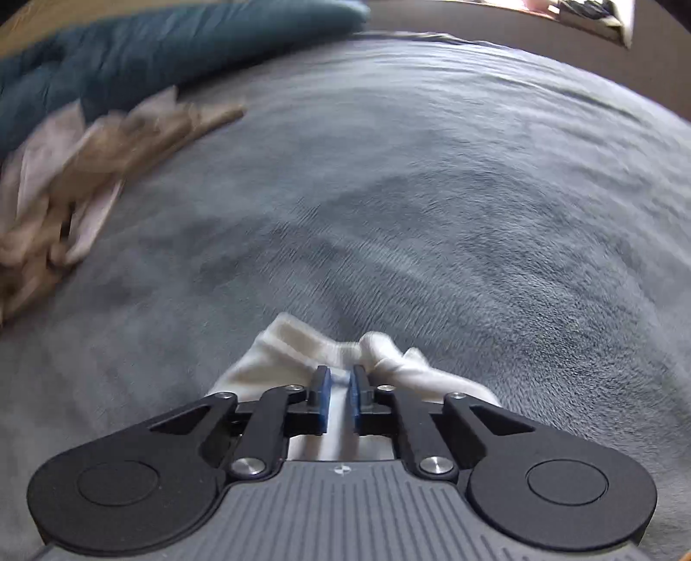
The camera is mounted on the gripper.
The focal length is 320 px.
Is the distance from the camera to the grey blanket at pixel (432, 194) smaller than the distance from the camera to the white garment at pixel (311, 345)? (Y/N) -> N.
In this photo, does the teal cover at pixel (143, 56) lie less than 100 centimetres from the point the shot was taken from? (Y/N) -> Y.
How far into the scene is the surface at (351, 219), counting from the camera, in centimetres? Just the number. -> 22.0
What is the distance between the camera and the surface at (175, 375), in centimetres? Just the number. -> 16.7
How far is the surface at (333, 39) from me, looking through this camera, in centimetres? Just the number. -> 75.4
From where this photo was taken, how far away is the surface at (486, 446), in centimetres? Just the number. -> 6.0
